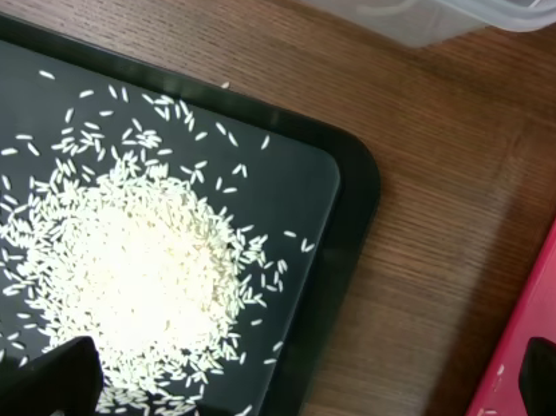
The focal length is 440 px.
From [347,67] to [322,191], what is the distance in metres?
0.061

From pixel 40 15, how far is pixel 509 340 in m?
0.286

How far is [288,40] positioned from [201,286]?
12.7 centimetres

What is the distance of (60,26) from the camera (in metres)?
0.203

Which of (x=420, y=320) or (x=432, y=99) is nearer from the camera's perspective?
(x=432, y=99)

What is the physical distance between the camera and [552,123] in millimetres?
212

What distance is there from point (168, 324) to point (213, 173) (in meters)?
0.081

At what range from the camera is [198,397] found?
23.4cm

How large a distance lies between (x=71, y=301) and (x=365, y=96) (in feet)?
0.577

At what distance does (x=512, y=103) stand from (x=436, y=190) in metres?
0.058

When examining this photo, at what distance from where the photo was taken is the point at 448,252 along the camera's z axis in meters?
0.223

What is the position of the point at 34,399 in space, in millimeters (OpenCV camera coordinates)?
(-41, 33, 77)

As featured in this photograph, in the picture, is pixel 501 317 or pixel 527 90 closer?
pixel 527 90

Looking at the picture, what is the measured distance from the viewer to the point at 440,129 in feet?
0.697

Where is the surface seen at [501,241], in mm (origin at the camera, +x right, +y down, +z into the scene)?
(120, 18, 223)

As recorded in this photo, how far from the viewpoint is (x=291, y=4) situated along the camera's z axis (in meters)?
0.202

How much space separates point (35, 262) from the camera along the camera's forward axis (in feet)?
0.716

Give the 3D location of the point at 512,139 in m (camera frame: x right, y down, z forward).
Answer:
(0.121, -0.035, 0.213)

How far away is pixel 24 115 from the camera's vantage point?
206mm

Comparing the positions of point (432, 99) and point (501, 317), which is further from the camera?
point (501, 317)

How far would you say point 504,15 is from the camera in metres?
0.109
